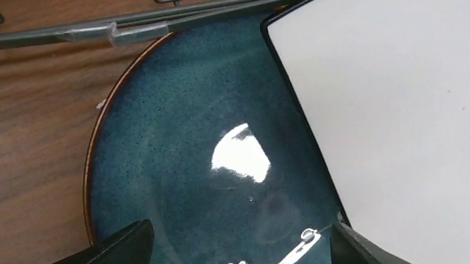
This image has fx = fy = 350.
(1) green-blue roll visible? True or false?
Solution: false
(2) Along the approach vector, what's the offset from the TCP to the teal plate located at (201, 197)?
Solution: approx. 5.1 cm
